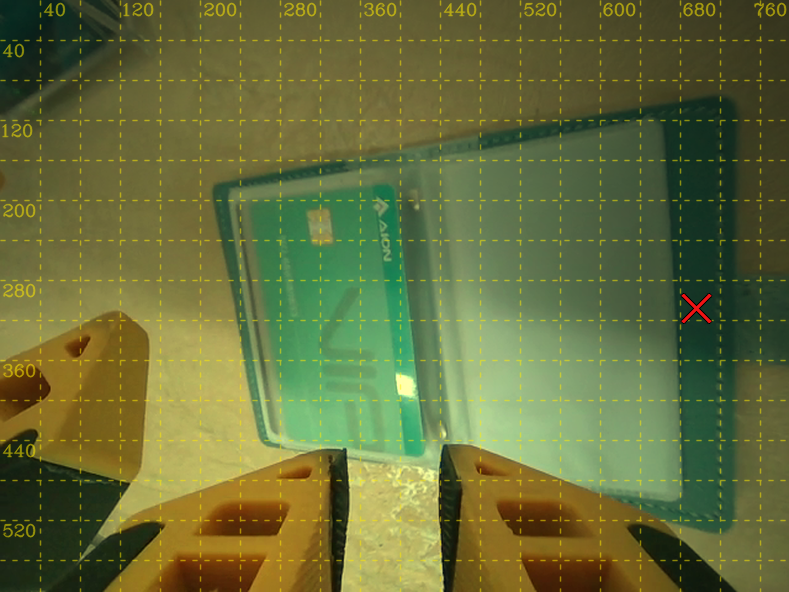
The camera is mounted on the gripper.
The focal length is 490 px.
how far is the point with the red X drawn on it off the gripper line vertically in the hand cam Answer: Up: 0.7 inches.
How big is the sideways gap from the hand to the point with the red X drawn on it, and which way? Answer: Right: 2.8 inches.
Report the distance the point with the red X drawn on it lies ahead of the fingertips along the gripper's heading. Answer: 1.3 inches.
